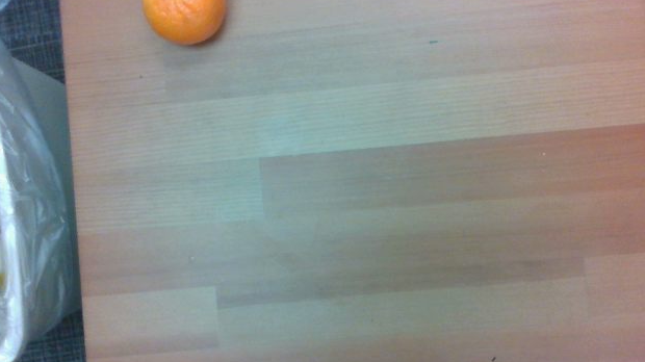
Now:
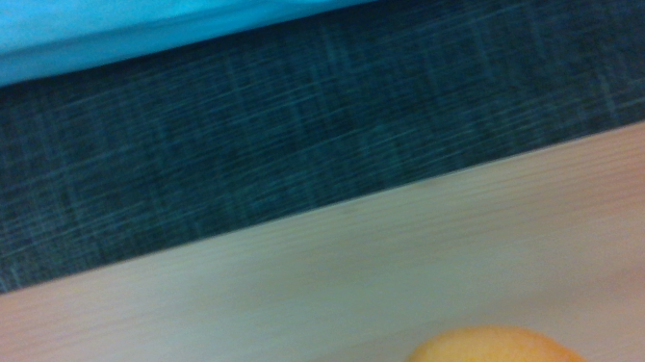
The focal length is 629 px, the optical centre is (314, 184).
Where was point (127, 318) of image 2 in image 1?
out of view
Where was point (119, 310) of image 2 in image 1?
out of view
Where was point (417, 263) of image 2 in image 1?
out of view
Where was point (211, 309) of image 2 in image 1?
out of view
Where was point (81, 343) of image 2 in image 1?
out of view
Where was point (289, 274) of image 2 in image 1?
out of view
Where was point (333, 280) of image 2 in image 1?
out of view
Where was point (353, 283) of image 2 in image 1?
out of view
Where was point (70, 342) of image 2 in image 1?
out of view
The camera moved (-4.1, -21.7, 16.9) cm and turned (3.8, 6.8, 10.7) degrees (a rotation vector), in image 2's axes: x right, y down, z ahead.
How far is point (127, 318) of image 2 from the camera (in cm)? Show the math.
In image 1: out of view, so can't triangulate
Depth ≈ 29.8 cm
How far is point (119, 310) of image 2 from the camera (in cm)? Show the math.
In image 1: out of view, so can't triangulate
Depth ≈ 29.8 cm
